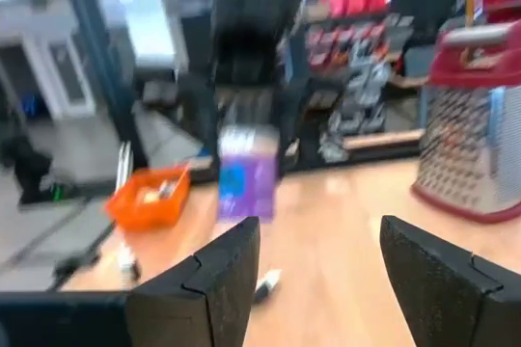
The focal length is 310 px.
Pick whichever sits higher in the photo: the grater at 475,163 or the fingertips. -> The grater at 475,163
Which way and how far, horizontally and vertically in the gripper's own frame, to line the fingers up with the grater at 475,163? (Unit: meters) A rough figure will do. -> Right 0.23 meters, down 0.07 meters
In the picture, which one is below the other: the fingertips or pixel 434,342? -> Pixel 434,342
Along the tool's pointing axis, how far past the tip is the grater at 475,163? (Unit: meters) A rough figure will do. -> About 0.29 meters
